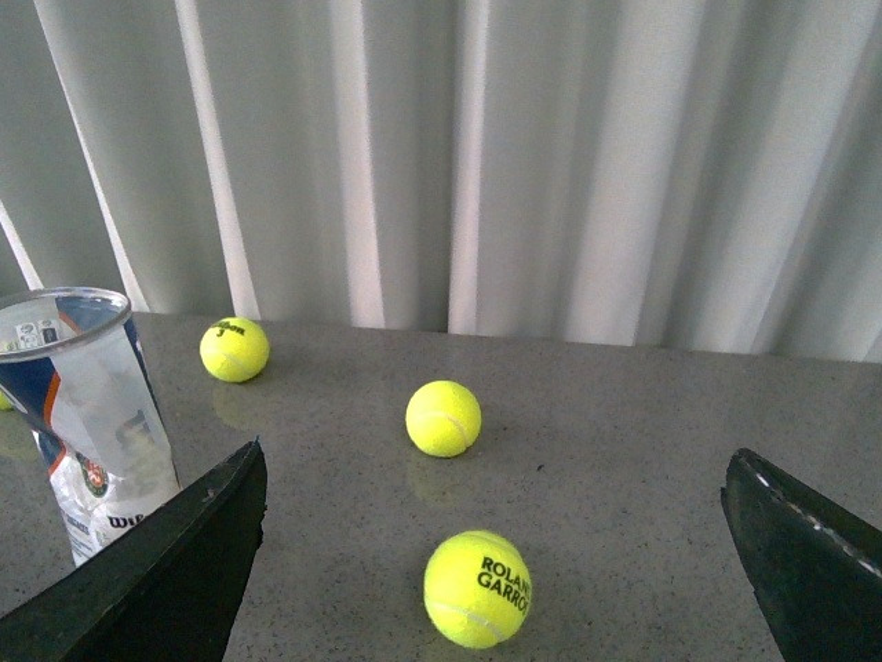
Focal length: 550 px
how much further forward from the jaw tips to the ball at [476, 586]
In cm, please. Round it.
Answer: 12
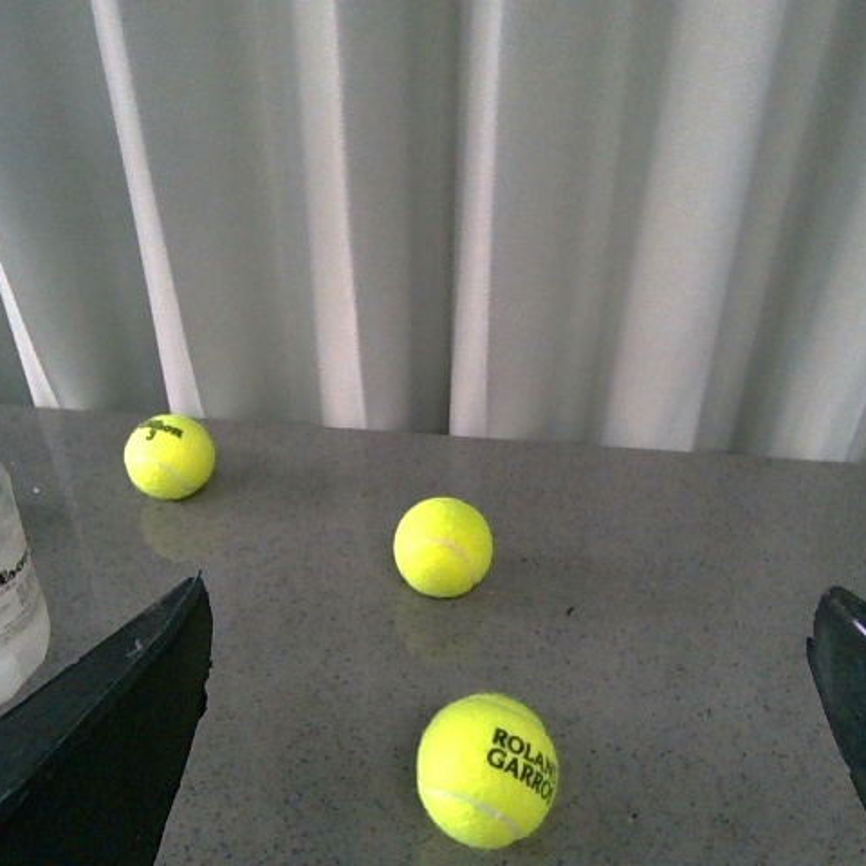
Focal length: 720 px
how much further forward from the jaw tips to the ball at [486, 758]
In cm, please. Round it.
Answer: 13
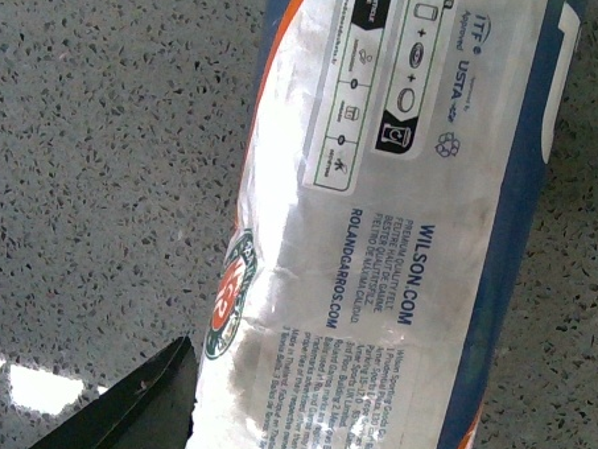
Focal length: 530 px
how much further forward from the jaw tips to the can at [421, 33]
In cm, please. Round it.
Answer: 2
